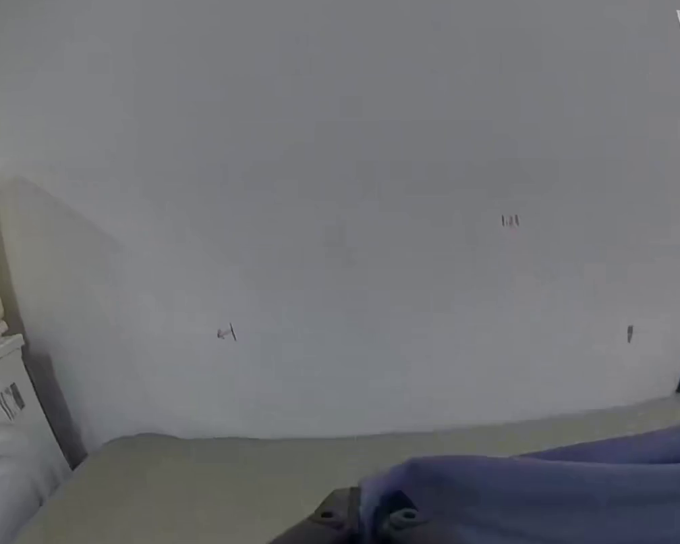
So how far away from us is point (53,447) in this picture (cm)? 76.7 centimeters
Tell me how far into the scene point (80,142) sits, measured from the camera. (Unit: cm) 69.3 centimeters
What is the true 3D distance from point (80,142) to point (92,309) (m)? 0.368 meters
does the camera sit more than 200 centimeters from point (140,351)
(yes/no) no
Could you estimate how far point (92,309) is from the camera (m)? 0.753 meters
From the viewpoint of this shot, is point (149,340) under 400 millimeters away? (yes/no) no
